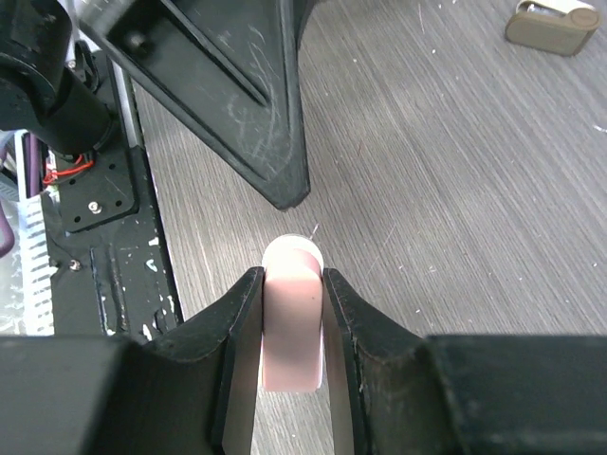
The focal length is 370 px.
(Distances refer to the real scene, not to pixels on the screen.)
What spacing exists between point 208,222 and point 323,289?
215mm

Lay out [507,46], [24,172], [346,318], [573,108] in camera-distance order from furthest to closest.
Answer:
[24,172] → [507,46] → [573,108] → [346,318]

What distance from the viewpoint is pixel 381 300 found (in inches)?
11.00

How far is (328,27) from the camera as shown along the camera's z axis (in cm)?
37.1

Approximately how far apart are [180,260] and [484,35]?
0.342 metres

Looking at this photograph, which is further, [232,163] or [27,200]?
[27,200]

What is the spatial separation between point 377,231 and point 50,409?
0.280m

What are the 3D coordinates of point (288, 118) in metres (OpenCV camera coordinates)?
(-0.003, -0.039, 0.129)

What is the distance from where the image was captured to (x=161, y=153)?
1.151 feet

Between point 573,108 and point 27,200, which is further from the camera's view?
point 27,200

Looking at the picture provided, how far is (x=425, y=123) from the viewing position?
0.322 meters

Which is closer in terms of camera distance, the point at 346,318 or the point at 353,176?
the point at 346,318

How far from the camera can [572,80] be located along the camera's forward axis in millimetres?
315

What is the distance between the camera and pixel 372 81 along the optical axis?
0.344 meters

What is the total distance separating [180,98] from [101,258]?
0.245 m

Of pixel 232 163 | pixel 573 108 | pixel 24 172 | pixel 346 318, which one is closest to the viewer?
pixel 346 318

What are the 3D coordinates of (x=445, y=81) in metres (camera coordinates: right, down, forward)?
(0.132, -0.136, 0.333)

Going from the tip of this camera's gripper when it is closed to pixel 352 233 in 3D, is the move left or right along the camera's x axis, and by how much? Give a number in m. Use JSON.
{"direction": "right", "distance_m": 0.045}

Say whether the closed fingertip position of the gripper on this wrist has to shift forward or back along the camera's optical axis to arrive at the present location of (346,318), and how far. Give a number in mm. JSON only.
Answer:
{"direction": "back", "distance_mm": 58}

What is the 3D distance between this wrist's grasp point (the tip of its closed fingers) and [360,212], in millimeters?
167

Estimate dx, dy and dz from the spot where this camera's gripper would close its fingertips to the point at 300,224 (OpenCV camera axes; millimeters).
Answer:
(4, -24, 159)

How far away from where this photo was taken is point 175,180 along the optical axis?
0.339 meters

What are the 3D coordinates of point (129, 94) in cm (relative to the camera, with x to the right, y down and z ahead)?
(-17.4, -14.2, 38.0)

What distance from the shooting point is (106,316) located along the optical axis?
30.3cm

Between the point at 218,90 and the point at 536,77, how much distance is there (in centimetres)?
31.7

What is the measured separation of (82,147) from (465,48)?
0.362 meters

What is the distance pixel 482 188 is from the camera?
296 millimetres
